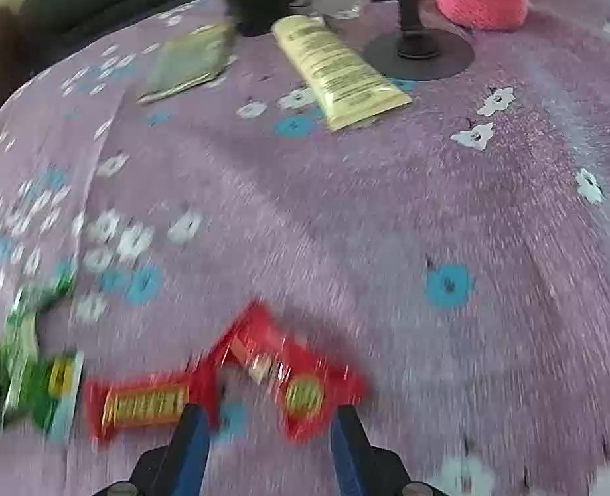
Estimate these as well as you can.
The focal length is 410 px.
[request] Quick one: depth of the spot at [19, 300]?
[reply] Around 218 millimeters.
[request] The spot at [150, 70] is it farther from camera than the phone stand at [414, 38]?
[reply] yep
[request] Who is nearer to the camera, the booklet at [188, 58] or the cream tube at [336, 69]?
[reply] The cream tube, by the look of it.
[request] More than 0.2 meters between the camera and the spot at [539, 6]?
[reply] yep
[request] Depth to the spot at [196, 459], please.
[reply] It's roughly 87 millimeters from the lens.
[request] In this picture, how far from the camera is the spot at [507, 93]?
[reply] 215 millimeters from the camera.
